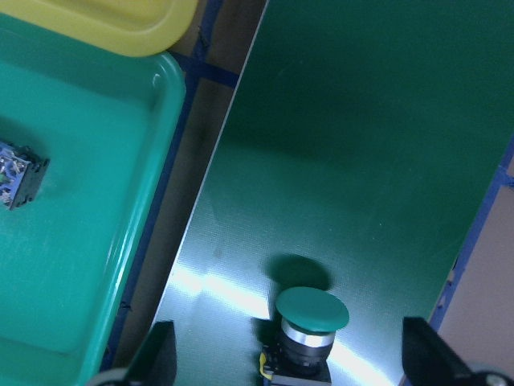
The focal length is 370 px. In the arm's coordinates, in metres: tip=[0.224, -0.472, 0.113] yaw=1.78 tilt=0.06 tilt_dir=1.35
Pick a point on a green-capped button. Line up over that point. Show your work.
Green-capped button: at (311, 309)
Where the gripper would land: (276, 287)
Error right in the picture ≈ 0.017 m
Error up in the picture ≈ -0.008 m
Picture right, in the arm's axes = (cos(yaw), sin(yaw)) = (cos(1.78), sin(1.78)) = (-0.208, 0.978)
Picture up, in the arm's axes = (-sin(yaw), cos(yaw)) = (-0.978, -0.208)
Move = error right * picture right + error up * picture up = 0.017 * (-0.208, 0.978) + (-0.008) * (-0.978, -0.208) = (0.004, 0.018) m
Goal = tip + move = (0.224, -0.472) + (0.004, 0.018) = (0.228, -0.454) m
Distance to move = sqrt(0.004^2 + 0.018^2) = 0.018 m
Already lined up (within 0.02 m)? 0.018 < 0.02, so yes
